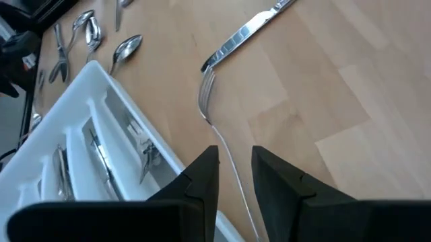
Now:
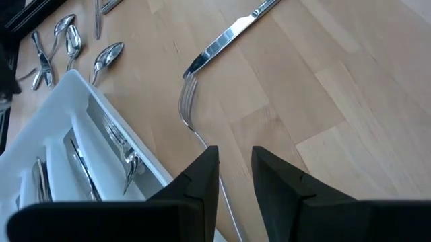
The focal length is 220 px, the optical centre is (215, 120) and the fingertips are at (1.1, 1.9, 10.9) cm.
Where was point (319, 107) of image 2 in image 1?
[342, 104]
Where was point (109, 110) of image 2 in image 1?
[127, 101]
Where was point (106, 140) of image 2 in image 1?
[123, 131]
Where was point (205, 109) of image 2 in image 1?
[223, 104]
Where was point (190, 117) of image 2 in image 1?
[207, 111]
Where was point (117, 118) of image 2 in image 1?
[134, 109]
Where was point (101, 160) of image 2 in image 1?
[118, 150]
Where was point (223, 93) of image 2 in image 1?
[241, 87]
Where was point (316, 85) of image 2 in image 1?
[339, 81]
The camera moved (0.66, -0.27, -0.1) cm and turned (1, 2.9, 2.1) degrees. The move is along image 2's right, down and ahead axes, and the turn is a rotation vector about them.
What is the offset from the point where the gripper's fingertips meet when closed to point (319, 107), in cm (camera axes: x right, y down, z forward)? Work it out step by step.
In image 1: (342, 104)
Lens distortion: small
With the camera's turn undone = (342, 104) rotated by (-1, -2.9, -2.1) degrees = (327, 104)
Shift in x = 327 - 319 = 8 px, too small to triangulate
Depth ~ 19.9 cm
Right of the camera = (x - centre x) * depth / focal length = (319 - 215) * 19.9 / 220 = 9.4 cm
Down from the camera = (y - centre y) * depth / focal length = (107 - 120) * 19.9 / 220 = -1.2 cm
Offset = (right, down, depth) - fingertips = (9.4, -1.2, 19.9) - (1.1, 1.9, 10.9) = (8.3, -3.1, 9.0) cm
Between the fingers? no
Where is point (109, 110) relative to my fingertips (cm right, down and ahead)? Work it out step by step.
In image 1: (127, 101)
Lens distortion: small
With the camera's turn undone = (127, 101) rotated by (-1, -2.9, -2.1) degrees = (113, 108)
Shift in x = 113 - 109 = 4 px, too small to triangulate
Depth ~ 26.0 cm
Right of the camera = (x - centre x) * depth / focal length = (109 - 215) * 26.0 / 220 = -12.5 cm
Down from the camera = (y - centre y) * depth / focal length = (110 - 120) * 26.0 / 220 = -1.2 cm
Offset = (right, down, depth) - fingertips = (-12.5, -1.2, 26.0) - (1.1, 1.9, 10.9) = (-13.6, -3.1, 15.1) cm
Between the fingers? no
